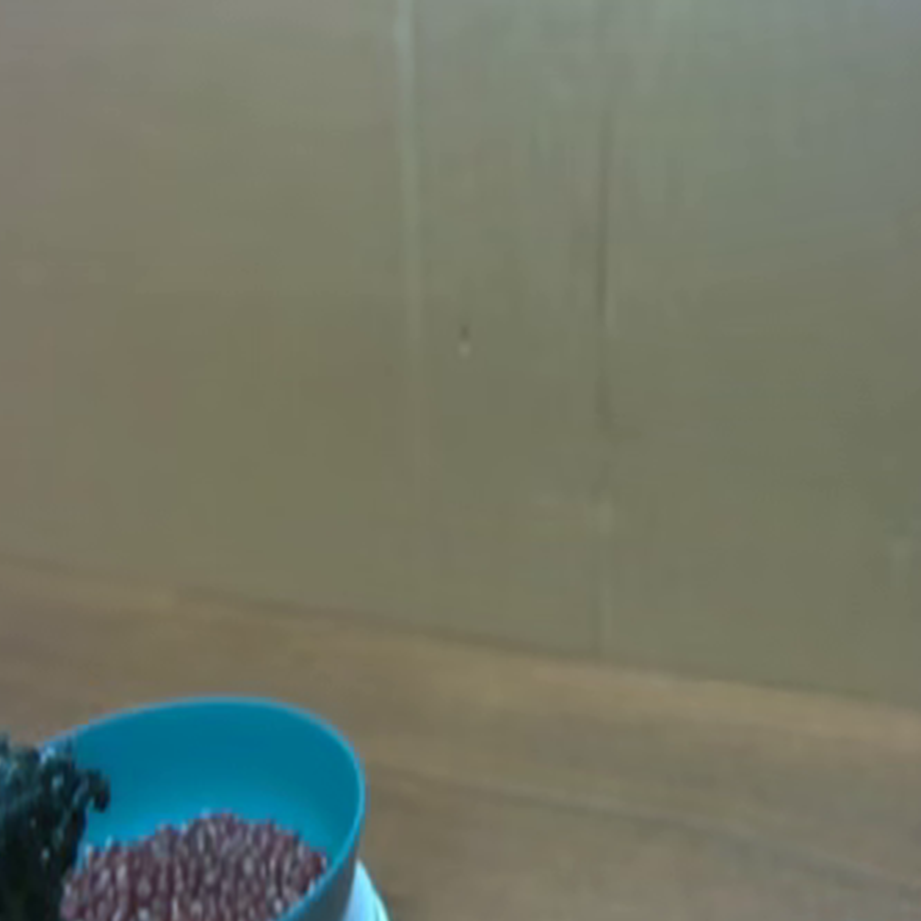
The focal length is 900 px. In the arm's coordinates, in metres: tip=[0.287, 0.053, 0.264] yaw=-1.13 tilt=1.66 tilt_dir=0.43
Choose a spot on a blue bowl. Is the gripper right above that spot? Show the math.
Blue bowl: pixel (228, 756)
Spot straight below the gripper: below the image
Offset right in the image ≈ -0.145 m
Offset up in the image ≈ 0.273 m
Image right, in the arm's axes = (cos(yaw), sin(yaw)) = (cos(-1.13), sin(-1.13)) = (0.427, -0.904)
Image up, in the arm's axes = (-sin(yaw), cos(yaw)) = (0.904, 0.427)
Move = offset right × image right + offset up × image up = -0.145 × (0.427, -0.904) + 0.273 × (0.904, 0.427) = (0.185, 0.248) m
New position = tip + move = (0.287, 0.053) + (0.185, 0.248) = (0.472, 0.301) m
Length of the move = √(0.185² + 0.248²) = 0.309 m
Lined up (within 0.02 m)? 0.309 ≥ 0.02, so no
